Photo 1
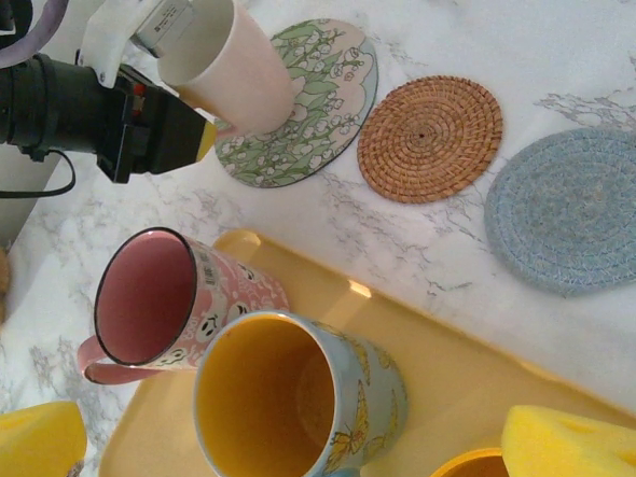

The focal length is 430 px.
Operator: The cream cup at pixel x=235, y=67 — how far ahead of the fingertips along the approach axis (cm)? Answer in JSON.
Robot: {"result_cm": 27.0}
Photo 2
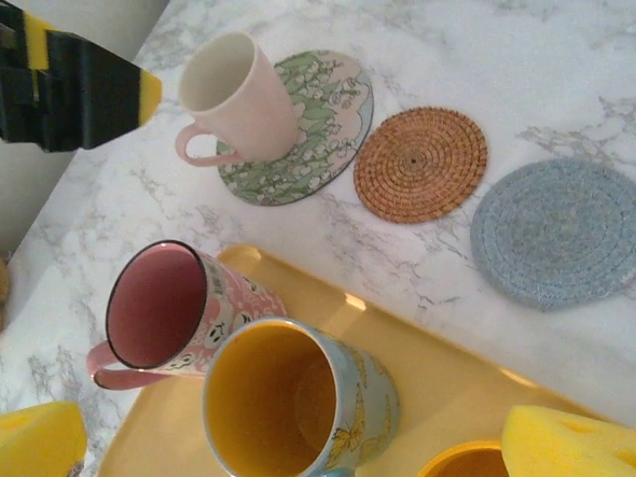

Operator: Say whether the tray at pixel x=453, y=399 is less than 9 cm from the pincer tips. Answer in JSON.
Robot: {"result": false}
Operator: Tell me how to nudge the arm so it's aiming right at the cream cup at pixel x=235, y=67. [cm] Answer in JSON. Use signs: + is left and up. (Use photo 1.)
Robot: {"left_cm": 4.4, "up_cm": 7.3}
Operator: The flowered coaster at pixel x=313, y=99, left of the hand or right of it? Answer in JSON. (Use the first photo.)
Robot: {"result": "right"}
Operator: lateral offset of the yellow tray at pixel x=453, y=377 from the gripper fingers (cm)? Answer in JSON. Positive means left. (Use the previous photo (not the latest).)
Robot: {"left_cm": -10.0}
